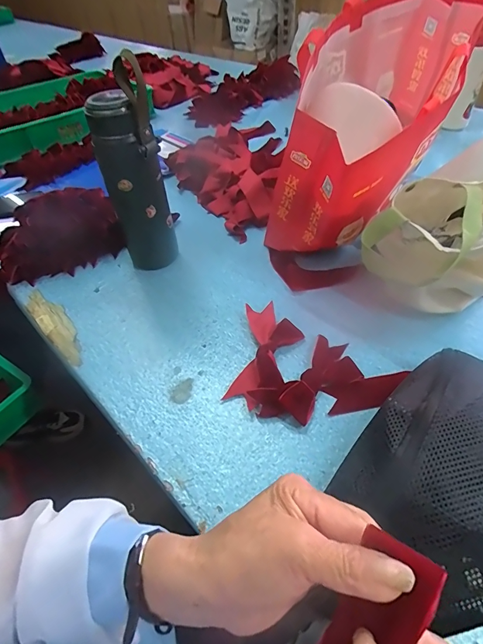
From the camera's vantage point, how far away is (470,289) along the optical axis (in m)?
0.449

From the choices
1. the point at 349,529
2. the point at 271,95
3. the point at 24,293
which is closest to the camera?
the point at 349,529

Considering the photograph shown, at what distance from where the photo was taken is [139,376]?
0.467 m

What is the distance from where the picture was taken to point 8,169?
906 mm

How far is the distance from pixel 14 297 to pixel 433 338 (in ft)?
2.116

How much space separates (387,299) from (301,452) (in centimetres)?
26.3

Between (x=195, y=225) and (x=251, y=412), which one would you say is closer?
(x=251, y=412)

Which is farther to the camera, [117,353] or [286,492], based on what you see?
[117,353]

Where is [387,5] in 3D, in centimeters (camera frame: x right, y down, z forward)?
(21.1, -45.7, 52.7)

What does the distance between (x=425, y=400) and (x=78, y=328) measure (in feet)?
1.505

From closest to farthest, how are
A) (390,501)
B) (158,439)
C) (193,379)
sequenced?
(390,501), (158,439), (193,379)

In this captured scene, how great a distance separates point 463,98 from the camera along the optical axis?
85.2 centimetres

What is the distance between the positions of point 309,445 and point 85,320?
367mm

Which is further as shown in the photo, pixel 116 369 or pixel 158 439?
pixel 116 369

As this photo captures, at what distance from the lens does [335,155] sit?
1.354ft

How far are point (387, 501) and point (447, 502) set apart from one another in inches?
1.67

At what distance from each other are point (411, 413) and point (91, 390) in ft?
1.193

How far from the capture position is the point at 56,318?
550 mm

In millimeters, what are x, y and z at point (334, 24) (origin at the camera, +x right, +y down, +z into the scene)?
(130, -417, 512)

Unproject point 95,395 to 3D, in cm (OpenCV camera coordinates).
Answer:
(-18.2, 9.1, 45.5)

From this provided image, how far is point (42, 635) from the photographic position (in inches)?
9.14

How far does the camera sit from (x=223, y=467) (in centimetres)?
38.1

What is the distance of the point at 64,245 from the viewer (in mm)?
612
